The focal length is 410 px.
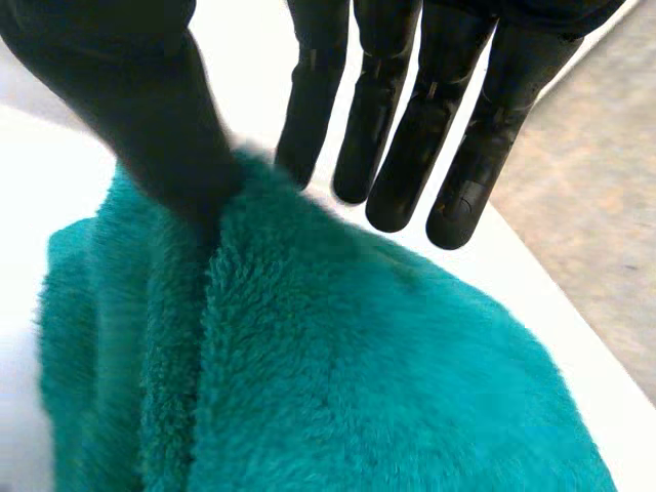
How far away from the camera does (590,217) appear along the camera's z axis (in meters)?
0.657

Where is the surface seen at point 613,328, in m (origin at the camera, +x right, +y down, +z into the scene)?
(0.426, 0.126, 0.589)

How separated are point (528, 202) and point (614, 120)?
18.6 cm

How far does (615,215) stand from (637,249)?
0.063 meters

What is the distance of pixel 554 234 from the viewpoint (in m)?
0.697

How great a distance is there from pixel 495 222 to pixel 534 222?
7.5 cm

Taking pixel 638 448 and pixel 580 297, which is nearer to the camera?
pixel 638 448

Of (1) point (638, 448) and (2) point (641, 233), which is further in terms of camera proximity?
(2) point (641, 233)

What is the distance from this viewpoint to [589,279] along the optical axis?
0.632 m

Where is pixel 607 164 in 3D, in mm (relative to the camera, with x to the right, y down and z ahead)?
(467, -129, 660)

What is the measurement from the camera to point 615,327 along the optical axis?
1.925 ft

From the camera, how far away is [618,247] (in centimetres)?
61.3

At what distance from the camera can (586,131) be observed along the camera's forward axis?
27.66 inches

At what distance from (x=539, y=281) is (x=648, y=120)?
30.7cm

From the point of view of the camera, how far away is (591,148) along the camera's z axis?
686 mm

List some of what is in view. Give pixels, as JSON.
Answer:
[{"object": "towel", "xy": [339, 390]}]

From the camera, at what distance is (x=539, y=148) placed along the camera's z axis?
2.511 feet
